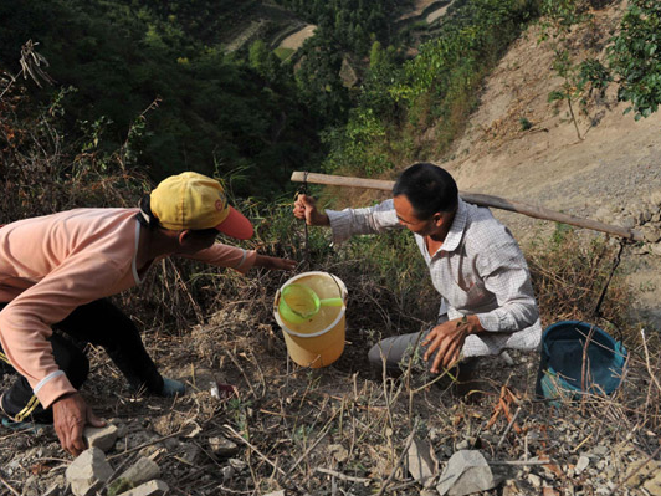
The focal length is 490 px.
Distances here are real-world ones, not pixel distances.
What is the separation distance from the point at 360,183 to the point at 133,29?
23310mm

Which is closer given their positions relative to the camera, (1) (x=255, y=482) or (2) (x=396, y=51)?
(1) (x=255, y=482)

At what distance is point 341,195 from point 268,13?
124ft

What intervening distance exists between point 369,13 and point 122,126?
3894 centimetres

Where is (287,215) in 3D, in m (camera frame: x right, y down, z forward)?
(-0.26, -0.20, 2.99)

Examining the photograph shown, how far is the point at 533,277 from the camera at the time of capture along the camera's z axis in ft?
10.8

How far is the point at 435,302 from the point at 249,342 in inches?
48.4

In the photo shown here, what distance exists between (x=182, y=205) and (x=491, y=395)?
156 centimetres

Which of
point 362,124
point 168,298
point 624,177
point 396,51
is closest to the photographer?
point 168,298

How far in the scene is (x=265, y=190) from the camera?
46.6 ft

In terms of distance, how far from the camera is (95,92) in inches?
583

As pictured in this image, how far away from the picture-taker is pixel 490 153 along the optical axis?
31.3 ft

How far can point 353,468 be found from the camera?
1.54m

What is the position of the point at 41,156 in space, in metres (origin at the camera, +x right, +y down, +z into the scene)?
(-1.90, -0.61, 3.26)

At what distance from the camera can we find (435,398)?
7.57ft

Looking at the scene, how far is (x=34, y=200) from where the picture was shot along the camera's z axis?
2.89 m

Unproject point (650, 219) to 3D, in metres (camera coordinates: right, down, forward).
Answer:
(3.46, -0.31, 5.16)

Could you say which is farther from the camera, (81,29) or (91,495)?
(81,29)

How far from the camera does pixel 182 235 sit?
1716mm

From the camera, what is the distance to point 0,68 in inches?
118

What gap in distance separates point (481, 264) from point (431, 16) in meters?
55.4

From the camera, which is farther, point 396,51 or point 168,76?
point 396,51

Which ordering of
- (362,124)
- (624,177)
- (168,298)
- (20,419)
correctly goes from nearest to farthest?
(20,419)
(168,298)
(624,177)
(362,124)
